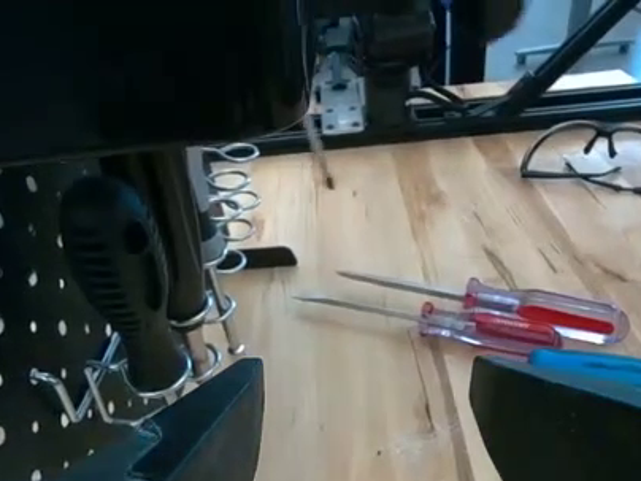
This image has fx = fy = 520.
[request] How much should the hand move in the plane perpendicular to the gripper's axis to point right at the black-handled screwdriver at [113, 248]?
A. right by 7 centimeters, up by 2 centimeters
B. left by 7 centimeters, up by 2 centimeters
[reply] B
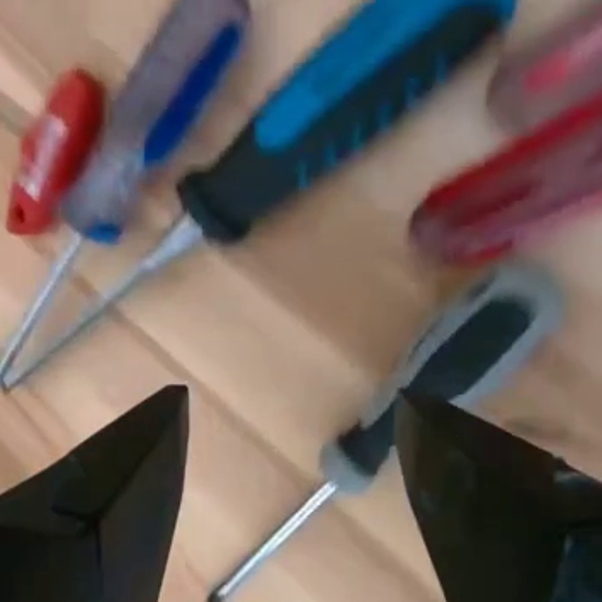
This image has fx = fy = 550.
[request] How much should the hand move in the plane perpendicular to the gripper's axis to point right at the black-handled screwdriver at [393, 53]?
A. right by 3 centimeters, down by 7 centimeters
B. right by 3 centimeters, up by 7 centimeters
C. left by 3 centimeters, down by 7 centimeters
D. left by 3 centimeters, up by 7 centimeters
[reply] B
